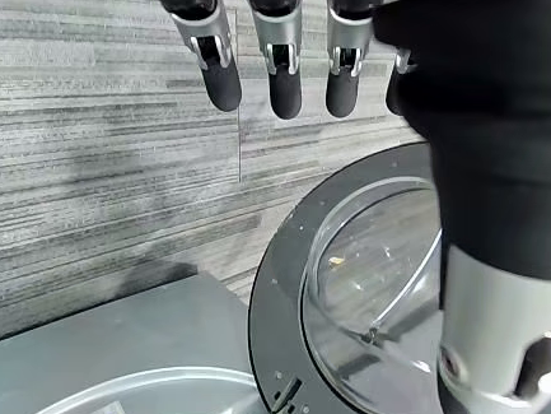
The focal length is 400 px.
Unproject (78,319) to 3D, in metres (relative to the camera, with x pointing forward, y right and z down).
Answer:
(0.655, -0.290, 0.167)

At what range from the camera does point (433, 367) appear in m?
0.42

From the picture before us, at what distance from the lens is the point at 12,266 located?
61.8 centimetres

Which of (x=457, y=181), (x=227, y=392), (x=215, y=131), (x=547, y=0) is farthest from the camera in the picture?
(x=215, y=131)

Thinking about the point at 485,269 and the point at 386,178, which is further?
the point at 386,178

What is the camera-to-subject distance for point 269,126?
795mm

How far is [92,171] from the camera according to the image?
63.9 cm

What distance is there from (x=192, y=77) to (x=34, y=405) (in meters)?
0.49

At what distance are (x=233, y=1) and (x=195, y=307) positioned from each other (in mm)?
508

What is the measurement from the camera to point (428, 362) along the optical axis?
0.43 metres

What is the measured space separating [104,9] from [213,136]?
9.45 inches

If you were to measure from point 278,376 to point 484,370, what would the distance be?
0.45 meters

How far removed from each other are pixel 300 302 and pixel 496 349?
46.8 centimetres

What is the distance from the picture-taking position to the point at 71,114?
0.60m

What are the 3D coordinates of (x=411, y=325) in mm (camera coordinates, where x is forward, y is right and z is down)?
(454, 159, 139)

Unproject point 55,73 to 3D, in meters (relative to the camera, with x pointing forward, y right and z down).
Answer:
(0.575, -0.286, -0.177)

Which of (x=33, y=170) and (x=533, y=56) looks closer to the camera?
(x=533, y=56)

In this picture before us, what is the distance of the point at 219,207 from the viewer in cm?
78.8

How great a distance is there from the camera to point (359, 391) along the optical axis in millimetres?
445

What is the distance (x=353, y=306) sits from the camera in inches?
19.68

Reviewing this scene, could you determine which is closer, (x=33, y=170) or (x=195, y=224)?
(x=33, y=170)

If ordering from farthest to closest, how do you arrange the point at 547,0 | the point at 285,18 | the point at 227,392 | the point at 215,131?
the point at 215,131, the point at 227,392, the point at 285,18, the point at 547,0

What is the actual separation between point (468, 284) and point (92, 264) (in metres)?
0.69
